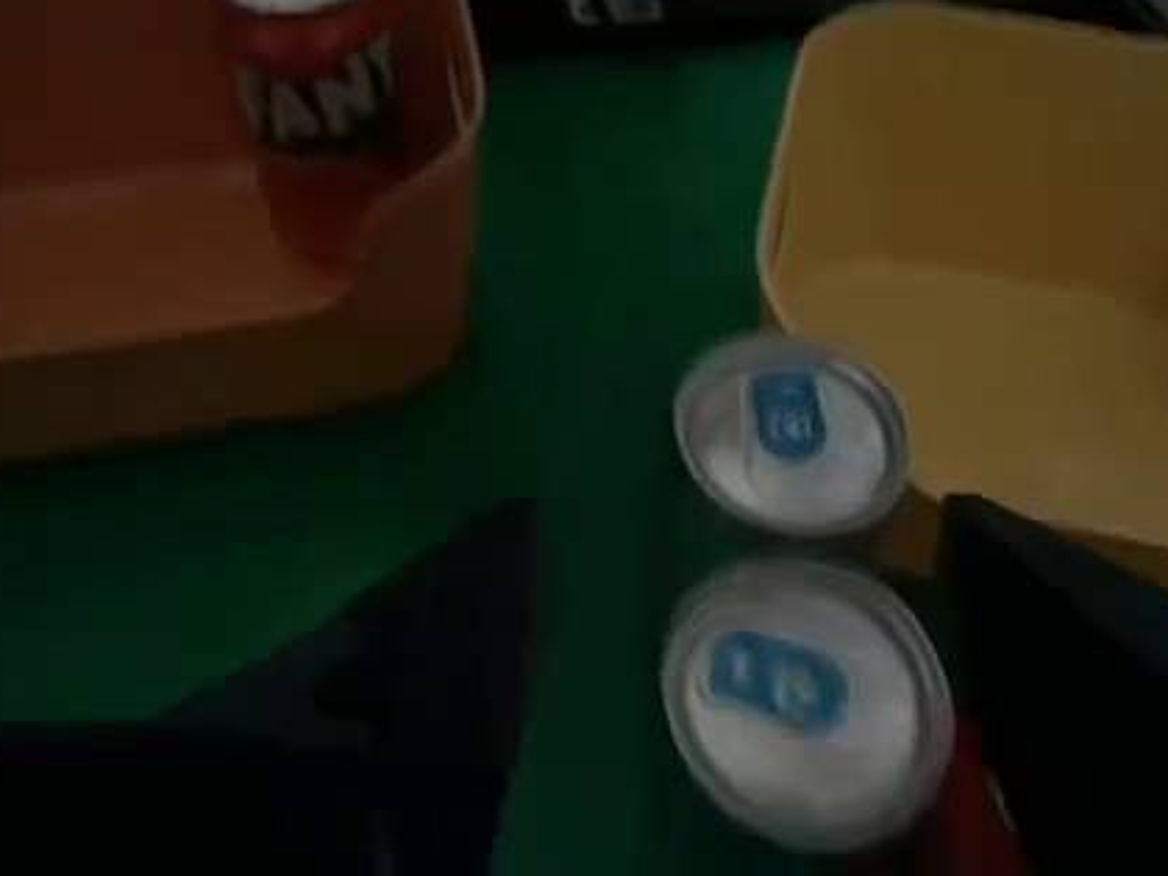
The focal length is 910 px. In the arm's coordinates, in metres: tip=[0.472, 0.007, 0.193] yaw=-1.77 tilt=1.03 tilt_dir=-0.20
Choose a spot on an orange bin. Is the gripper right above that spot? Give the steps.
Orange bin: pixel (29, 293)
Where the gripper would land: (686, 718)
Error right in the picture ≈ -0.263 m
Error up in the picture ≈ 0.208 m
Picture right, in the arm's axes = (cos(yaw), sin(yaw)) = (cos(-1.77), sin(-1.77)) = (-0.198, -0.980)
Picture up, in the arm's axes = (-sin(yaw), cos(yaw)) = (0.980, -0.198)
Move = error right · picture right + error up · picture up = -0.263 · (-0.198, -0.980) + 0.208 · (0.980, -0.198) = (0.256, 0.217) m
New position = tip + move = (0.472, 0.007) + (0.256, 0.217) = (0.728, 0.224) m
Distance to move = √(0.256² + 0.217²) = 0.336 m
Lined up (within 0.02 m)? 0.336 ≥ 0.02, so no
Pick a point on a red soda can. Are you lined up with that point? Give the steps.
Red soda can: pixel (301, 23)
Where the gripper would land: (686, 718)
Error right in the picture ≈ -0.123 m
Error up in the picture ≈ 0.229 m
Picture right, in the arm's axes = (cos(yaw), sin(yaw)) = (cos(-1.77), sin(-1.77)) = (-0.198, -0.980)
Picture up, in the arm's axes = (-sin(yaw), cos(yaw)) = (0.980, -0.198)
Move = error right · picture right + error up · picture up = -0.123 · (-0.198, -0.980) + 0.229 · (0.980, -0.198) = (0.249, 0.075) m
New position = tip + move = (0.472, 0.007) + (0.249, 0.075) = (0.721, 0.082) m
Distance to move = √(0.249² + 0.075²) = 0.260 m
Lined up (within 0.02 m)? 0.260 ≥ 0.02, so no
